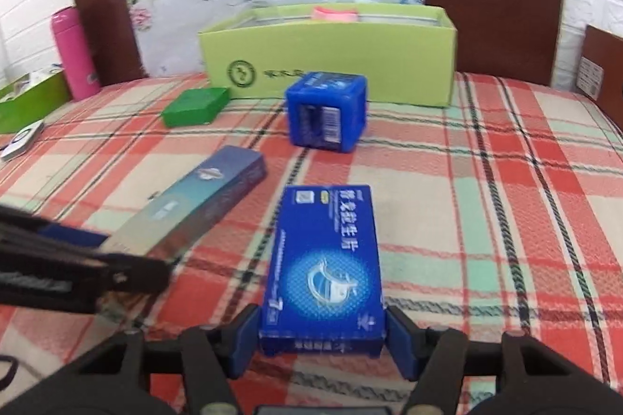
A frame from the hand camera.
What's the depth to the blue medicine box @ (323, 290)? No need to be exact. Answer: Its depth is about 14 cm.
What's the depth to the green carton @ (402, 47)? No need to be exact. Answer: Its depth is about 30 cm.
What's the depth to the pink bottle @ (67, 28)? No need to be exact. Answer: Its depth is about 43 cm.
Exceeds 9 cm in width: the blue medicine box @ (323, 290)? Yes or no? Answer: no
